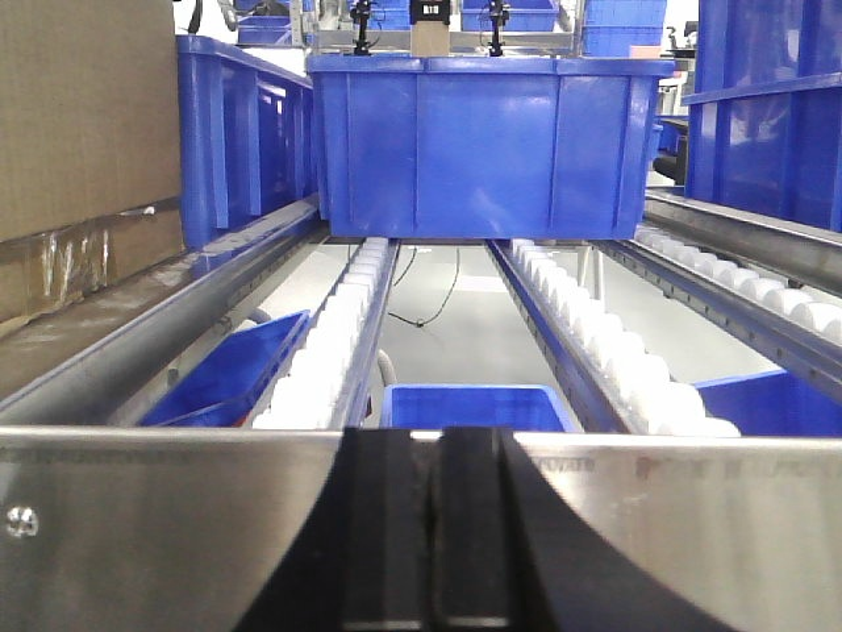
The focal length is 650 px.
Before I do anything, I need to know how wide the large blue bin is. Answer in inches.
7.0 in
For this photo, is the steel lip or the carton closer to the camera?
the steel lip
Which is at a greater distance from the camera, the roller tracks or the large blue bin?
the large blue bin
